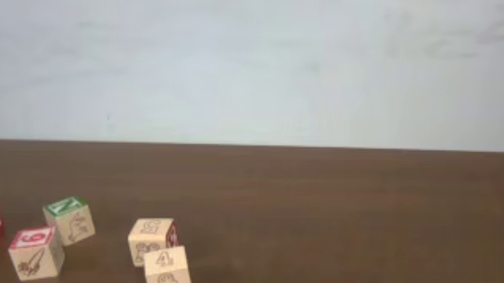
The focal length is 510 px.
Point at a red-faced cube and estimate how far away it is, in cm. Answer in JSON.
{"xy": [33, 253], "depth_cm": 40.5}
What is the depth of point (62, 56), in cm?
62.3
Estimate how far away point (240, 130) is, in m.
0.645
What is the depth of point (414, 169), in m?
0.581
